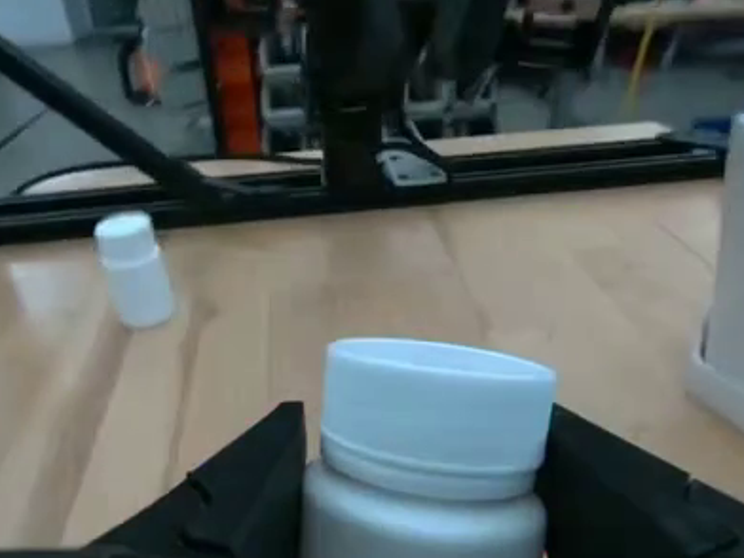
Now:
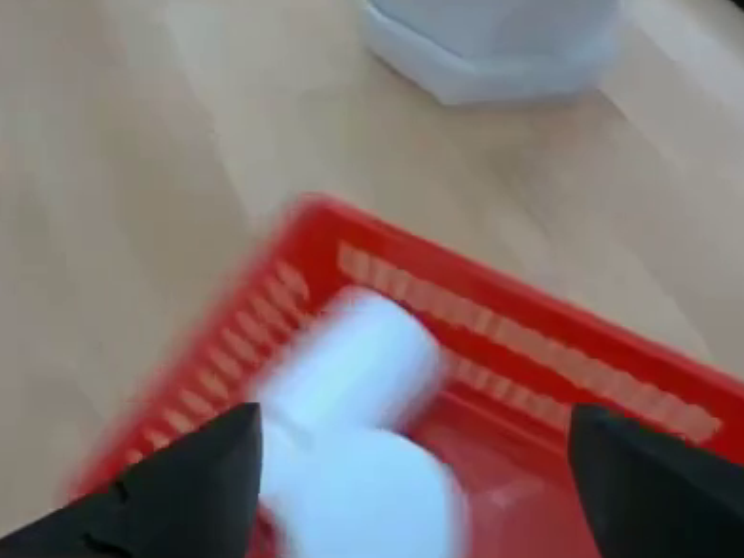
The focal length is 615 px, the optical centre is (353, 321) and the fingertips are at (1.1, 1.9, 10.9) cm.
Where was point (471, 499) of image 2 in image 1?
out of view
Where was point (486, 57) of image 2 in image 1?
out of view
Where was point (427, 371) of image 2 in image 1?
out of view
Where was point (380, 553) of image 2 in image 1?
out of view
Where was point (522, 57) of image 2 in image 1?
out of view
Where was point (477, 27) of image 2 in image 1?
out of view
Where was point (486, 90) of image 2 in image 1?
out of view
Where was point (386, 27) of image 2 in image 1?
[710, 375]
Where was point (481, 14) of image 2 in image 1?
out of view
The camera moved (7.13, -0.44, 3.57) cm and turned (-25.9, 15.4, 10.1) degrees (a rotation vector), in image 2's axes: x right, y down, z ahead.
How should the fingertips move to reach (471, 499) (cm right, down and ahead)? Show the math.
Match in image 1: out of view, so can't triangulate
Depth ≈ 20.0 cm
Right of the camera = (x − centre x) × depth / focal length = (471 − 353) × 20.0 / 615 = 3.8 cm
Down from the camera = (y − centre y) × depth / focal length = (499 − 321) × 20.0 / 615 = 5.8 cm
From the fingertips = (right, down, depth) − fingertips = (3.8, 5.8, 20.0) − (1.1, 1.9, 10.9) = (2.7, 3.9, 9.1) cm
Would the fingertips close on that exact spot? no
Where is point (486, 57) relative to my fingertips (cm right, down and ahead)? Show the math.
Match in image 1: out of view, so can't triangulate
Depth ≈ 27.0 cm
Right of the camera = (x − centre x) × depth / focal length = (486 − 353) × 27.0 / 615 = 5.8 cm
Down from the camera = (y − centre y) × depth / focal length = (57 − 321) × 27.0 / 615 = -11.6 cm
From the fingertips = (right, down, depth) − fingertips = (5.8, -11.6, 27.0) − (1.1, 1.9, 10.9) = (4.7, -13.5, 16.1) cm
Would the fingertips close on that exact spot? no
